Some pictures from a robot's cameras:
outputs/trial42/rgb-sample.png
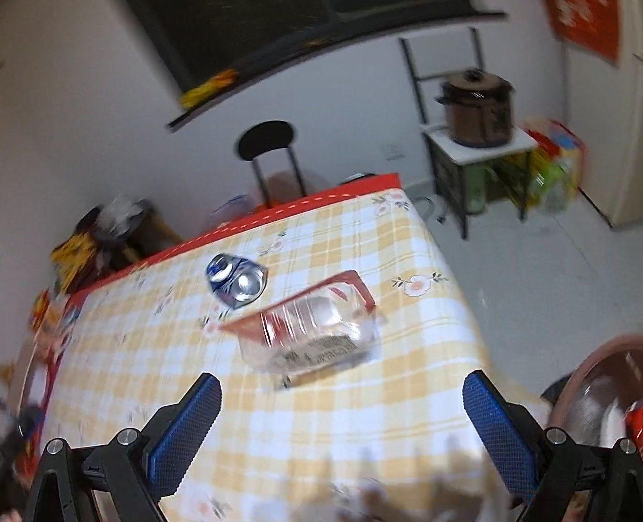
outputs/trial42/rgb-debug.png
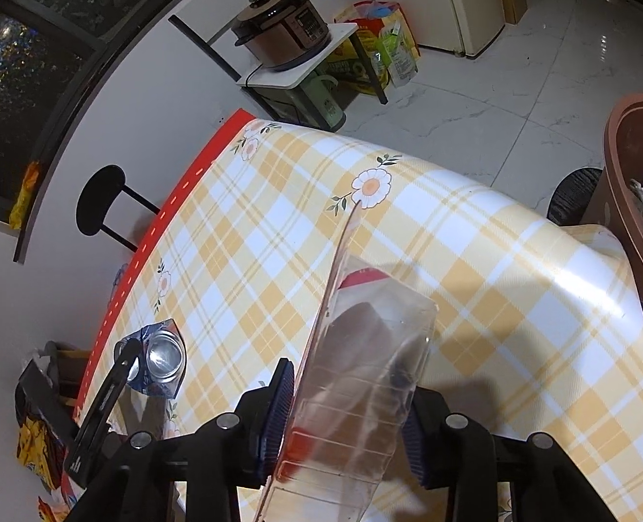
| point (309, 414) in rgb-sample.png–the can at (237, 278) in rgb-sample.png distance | 24.3 cm |
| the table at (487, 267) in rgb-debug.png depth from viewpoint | 14.0 cm |
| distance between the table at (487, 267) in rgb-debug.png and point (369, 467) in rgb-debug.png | 11.4 cm |
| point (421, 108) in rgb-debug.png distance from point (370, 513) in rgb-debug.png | 130.6 cm |
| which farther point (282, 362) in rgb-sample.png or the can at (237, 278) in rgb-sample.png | The can at (237, 278) in rgb-sample.png |
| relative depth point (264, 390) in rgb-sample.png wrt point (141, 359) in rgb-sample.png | -13.6 cm |
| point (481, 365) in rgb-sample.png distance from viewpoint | 23.2 cm |
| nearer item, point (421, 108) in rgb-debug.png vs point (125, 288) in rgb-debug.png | Point (125, 288) in rgb-debug.png |
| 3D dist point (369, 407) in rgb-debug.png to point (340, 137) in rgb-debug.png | 21.5 cm |
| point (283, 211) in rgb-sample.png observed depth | 57.2 cm |
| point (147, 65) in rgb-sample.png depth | 91.7 cm |
